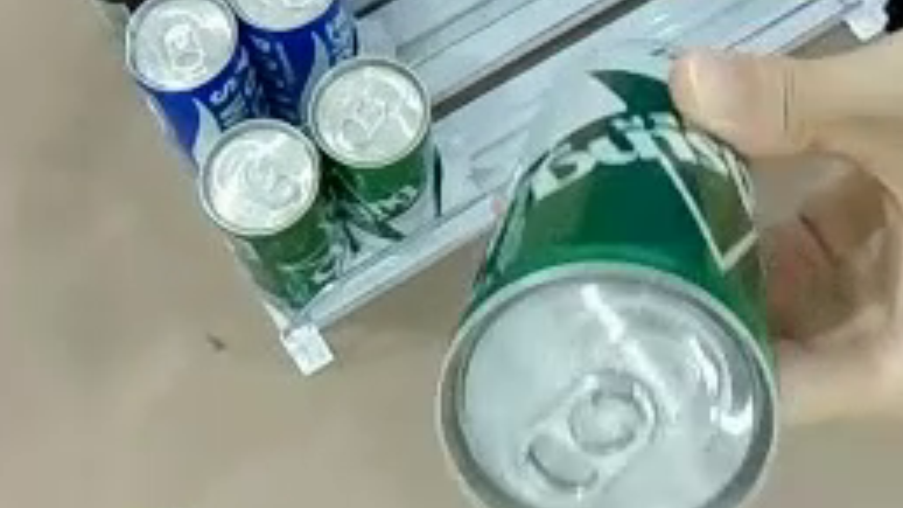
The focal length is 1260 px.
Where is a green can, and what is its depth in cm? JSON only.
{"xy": [260, 190], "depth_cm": 52.0}
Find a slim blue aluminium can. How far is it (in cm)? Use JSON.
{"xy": [183, 50], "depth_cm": 53.7}
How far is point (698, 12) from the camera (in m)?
0.696
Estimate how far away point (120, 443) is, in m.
0.625
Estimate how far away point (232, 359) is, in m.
0.639
